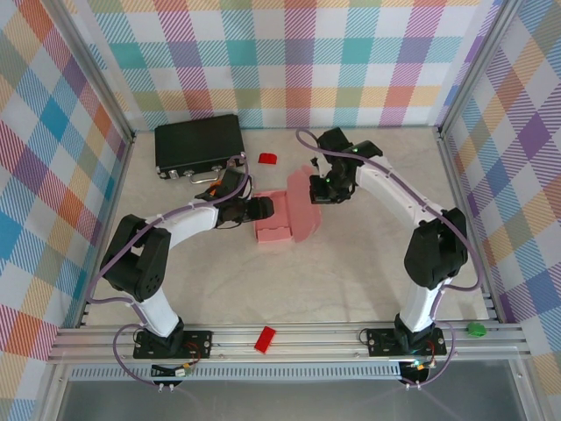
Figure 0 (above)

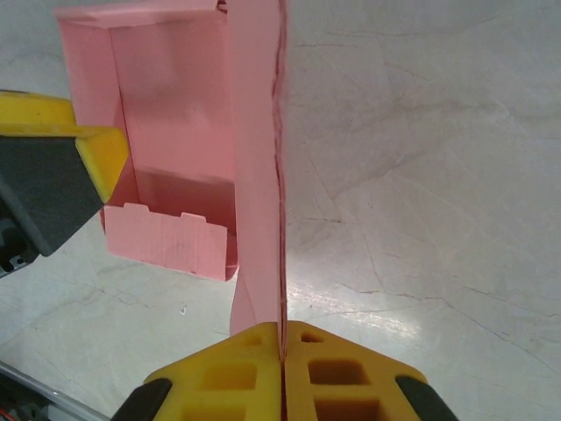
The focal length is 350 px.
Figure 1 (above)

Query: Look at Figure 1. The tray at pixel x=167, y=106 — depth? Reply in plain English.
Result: Close to 24.2 cm.
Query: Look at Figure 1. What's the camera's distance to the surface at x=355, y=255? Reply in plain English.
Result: 23.6 cm, roughly.
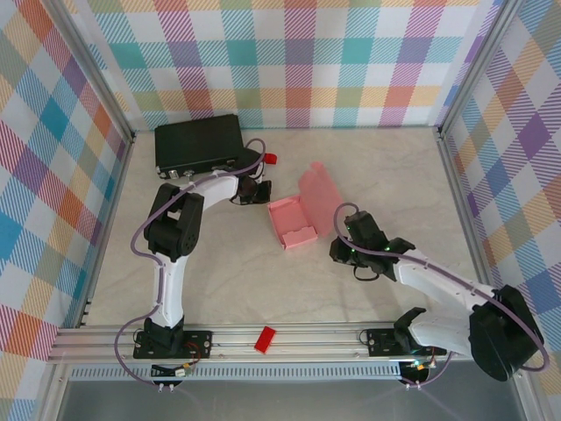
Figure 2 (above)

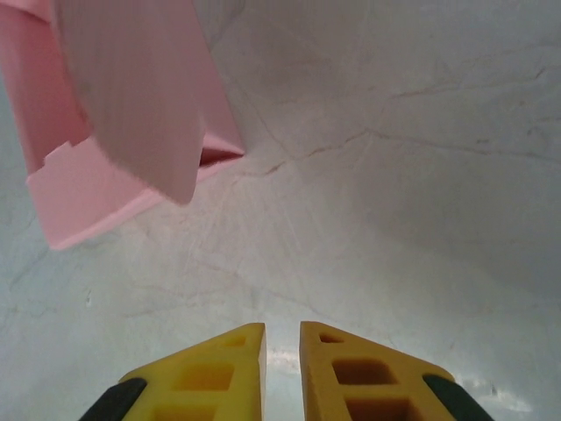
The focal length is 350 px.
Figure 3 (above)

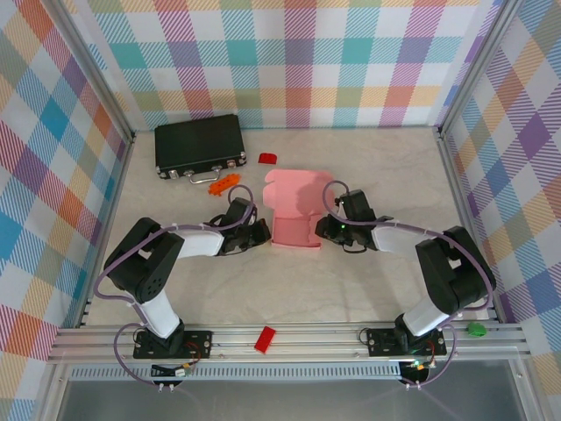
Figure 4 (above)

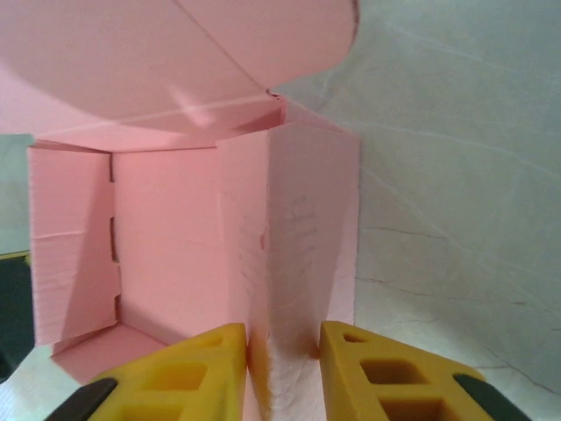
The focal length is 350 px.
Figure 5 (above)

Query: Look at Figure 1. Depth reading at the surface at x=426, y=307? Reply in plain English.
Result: About 22.8 cm from the camera.
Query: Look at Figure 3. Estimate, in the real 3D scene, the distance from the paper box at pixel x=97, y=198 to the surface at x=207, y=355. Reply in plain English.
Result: I get 11.1 cm.
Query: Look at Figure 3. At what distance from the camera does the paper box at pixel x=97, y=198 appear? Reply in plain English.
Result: It's roughly 15.4 cm from the lens.
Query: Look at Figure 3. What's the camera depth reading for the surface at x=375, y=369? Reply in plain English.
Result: 7.1 cm.
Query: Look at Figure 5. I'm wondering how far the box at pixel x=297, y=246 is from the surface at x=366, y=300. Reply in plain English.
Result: Roughly 4.1 cm.
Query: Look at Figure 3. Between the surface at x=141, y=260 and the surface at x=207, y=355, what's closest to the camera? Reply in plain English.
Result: Going with the surface at x=207, y=355.
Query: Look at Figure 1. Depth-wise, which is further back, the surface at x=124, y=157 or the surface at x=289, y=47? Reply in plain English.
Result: The surface at x=289, y=47, it's more distant.
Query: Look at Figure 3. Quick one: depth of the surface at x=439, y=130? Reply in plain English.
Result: Roughly 13.2 cm from the viewpoint.
